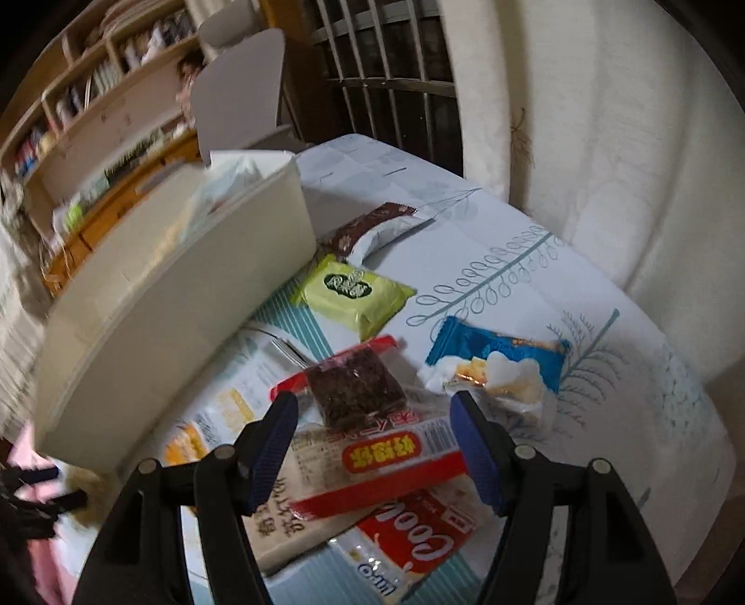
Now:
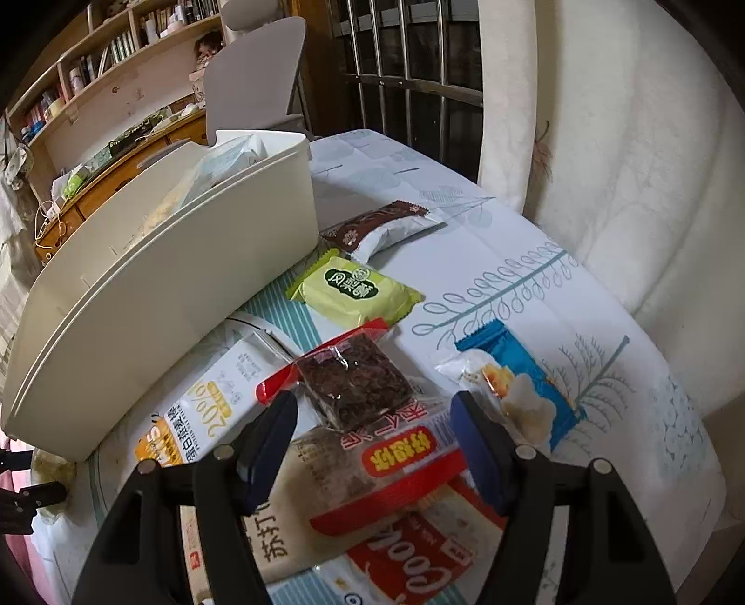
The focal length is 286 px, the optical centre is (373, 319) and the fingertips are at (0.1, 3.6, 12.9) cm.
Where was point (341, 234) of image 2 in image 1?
[336, 240]
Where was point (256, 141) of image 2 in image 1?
[248, 162]
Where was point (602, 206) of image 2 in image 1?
[581, 186]
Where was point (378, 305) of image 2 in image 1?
[373, 302]
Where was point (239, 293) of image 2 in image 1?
[247, 304]
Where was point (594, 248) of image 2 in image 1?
[578, 227]
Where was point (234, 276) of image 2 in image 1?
[242, 289]
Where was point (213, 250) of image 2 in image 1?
[222, 269]
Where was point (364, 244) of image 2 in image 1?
[358, 247]
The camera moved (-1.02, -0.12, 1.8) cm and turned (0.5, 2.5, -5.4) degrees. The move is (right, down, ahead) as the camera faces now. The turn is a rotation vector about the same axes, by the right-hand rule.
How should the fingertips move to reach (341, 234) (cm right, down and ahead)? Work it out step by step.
Same point in image 1: (336, 240)
Lens distortion: small
Corrected for the turn = (336, 240) rotated by (-0.5, -2.5, 5.4) degrees = (331, 238)
Parallax in x = 331 - 341 = -10 px
Pixels from centre = 331 - 373 = -42 px
Depth = (focal length * move right - pixels from centre * move ahead) / parallax = (286 * (-1.02) - (-42) * 1.8) / (-10) = (-291.72 - (-75.6)) / (-10) = -216.12 / (-10) = 21.6 cm
Right of the camera ~ -2.5 cm
Down from the camera ~ -6.7 cm
From the fingertips = (right, down, depth) - fingertips = (-2.5, -6.7, 21.6) - (0.1, 3.6, 12.9) = (-2.6, -10.3, 8.7) cm
Between the fingers? no
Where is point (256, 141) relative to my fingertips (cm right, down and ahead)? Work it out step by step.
Same point in image 1: (248, 162)
Lens distortion: too large to triangulate
Depth ~ 19.7 cm
Right of the camera ~ -10.2 cm
Down from the camera ~ -15.5 cm
From the fingertips = (right, down, depth) - fingertips = (-10.2, -15.5, 19.7) - (0.1, 3.6, 12.9) = (-10.3, -19.1, 6.8) cm
Between the fingers? no
